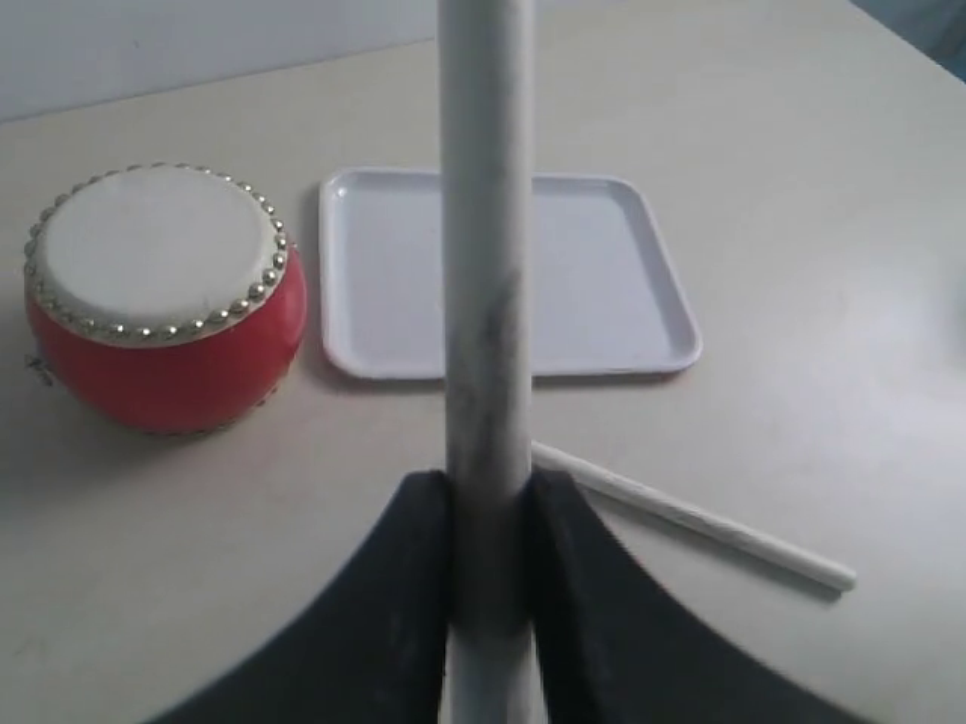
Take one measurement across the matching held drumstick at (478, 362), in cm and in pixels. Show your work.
True span ~ 1.2 cm
Endpoints: (446, 362), (529, 362)
Span in pixels = 529 - 446 = 83 px
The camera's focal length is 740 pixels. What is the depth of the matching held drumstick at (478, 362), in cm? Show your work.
Depth = focal length * true span / span in pixels = 740 * 1.2 / 83 = 10.7 cm
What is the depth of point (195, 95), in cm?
58.8
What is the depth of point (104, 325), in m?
0.338
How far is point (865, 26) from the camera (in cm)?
85.4
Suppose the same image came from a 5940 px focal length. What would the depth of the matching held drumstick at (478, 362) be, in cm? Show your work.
Depth = focal length * true span / span in pixels = 5940 * 1.2 / 83 = 85.9 cm
